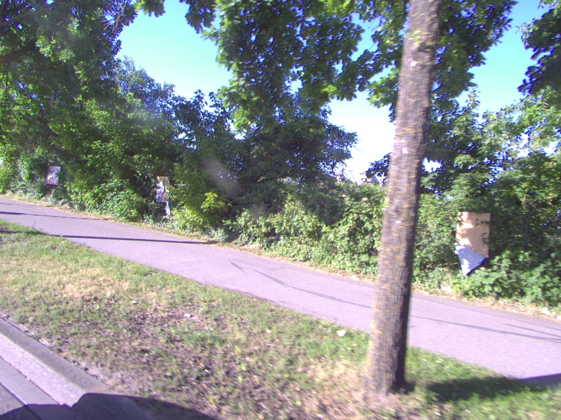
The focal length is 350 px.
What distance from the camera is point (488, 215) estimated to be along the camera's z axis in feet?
21.9

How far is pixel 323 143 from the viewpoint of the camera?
11032mm

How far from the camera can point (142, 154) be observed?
13.5 m

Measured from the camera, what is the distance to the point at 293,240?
920 cm

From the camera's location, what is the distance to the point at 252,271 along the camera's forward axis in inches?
287

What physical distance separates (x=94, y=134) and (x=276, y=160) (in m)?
7.91

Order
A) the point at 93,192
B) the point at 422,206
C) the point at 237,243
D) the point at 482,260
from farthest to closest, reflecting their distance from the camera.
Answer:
the point at 93,192 → the point at 237,243 → the point at 482,260 → the point at 422,206

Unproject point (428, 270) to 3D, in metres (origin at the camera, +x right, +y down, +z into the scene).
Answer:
(3.18, 1.24, 7.20)

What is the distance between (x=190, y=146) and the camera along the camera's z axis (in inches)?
471

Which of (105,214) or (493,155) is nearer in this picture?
(493,155)

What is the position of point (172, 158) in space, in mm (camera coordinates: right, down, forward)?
(-3944, -1831, 12953)

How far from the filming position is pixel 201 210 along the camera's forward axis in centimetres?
1066

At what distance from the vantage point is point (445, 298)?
21.5 ft

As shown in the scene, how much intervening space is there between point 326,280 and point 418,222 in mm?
4799

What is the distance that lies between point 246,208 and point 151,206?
4.03 meters

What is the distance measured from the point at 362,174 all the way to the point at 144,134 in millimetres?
8296

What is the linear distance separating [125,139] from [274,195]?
6460 mm

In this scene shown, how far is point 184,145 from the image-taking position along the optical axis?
47.9 ft

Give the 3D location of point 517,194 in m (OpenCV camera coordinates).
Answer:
(5.66, -0.36, 7.98)

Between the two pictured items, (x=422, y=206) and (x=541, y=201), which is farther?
(x=541, y=201)

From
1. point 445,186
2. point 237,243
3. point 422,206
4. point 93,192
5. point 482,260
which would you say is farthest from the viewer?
point 93,192

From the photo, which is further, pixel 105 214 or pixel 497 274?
pixel 105 214

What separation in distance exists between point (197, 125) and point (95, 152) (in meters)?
4.87
